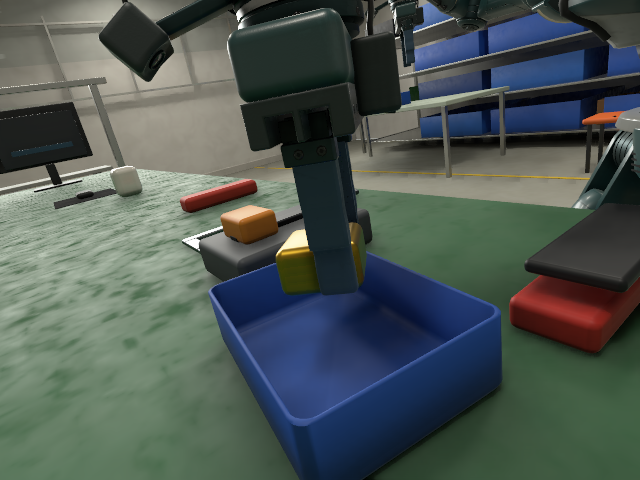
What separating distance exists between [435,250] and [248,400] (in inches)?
10.22

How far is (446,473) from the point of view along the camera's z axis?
176mm

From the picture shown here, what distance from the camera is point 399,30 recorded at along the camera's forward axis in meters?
0.96

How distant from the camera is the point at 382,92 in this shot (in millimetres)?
183

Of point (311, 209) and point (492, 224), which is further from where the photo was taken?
point (492, 224)

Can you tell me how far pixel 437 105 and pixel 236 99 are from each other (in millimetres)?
5284

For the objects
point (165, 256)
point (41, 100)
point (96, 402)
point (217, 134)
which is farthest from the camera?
point (217, 134)

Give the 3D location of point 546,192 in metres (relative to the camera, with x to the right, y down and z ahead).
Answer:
(1.907, -0.400, 3.153)

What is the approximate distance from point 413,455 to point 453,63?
6056 millimetres

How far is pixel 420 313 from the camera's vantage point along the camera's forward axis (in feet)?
0.90

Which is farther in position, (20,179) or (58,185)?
(20,179)

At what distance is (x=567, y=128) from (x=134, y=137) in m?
6.96

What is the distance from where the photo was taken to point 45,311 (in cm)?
45.7

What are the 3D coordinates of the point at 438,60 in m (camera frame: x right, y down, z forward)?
(1.782, -2.699, 5.633)

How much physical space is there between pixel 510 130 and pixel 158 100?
614.7cm

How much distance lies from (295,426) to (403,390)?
0.05 meters

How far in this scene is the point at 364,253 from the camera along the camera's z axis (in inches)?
9.37

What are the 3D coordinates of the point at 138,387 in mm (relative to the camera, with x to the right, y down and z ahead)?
(-136, 111, 282)

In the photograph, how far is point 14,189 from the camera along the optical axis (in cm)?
380.1

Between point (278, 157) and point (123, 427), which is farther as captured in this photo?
point (278, 157)

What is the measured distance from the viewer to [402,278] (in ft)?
0.92

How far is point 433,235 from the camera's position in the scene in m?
0.46

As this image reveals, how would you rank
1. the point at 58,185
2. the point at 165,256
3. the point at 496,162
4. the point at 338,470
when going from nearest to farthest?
the point at 338,470, the point at 165,256, the point at 58,185, the point at 496,162
